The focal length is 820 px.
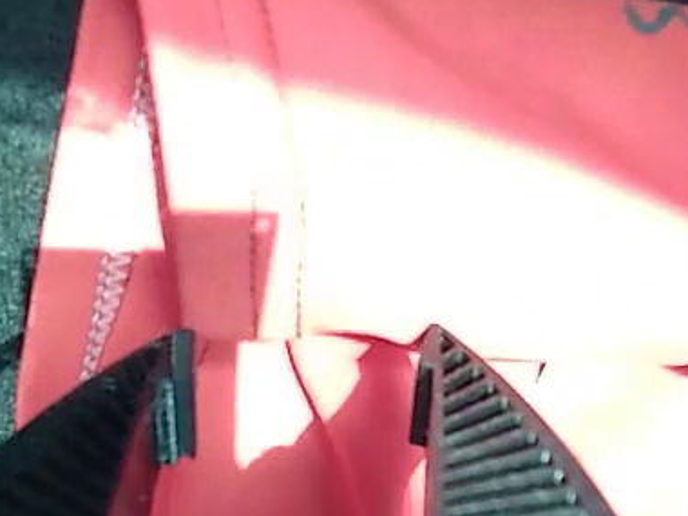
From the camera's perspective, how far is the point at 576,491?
0.302ft

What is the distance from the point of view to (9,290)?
0.12m

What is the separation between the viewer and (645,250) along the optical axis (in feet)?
0.45

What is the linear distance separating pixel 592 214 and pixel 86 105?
0.08 metres

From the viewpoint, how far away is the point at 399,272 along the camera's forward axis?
12.9 centimetres

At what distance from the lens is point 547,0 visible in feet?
0.41

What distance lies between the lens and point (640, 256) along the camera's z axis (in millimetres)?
137

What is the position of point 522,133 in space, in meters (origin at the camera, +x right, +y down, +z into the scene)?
(0.027, -0.019, 0.128)

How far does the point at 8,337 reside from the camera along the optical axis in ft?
0.41

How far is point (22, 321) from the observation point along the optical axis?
12.6 cm

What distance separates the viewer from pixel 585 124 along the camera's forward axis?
0.433ft

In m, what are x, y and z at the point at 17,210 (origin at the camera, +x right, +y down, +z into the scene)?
(-0.050, -0.007, 0.121)

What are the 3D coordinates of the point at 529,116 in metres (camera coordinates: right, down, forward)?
(0.028, -0.021, 0.129)
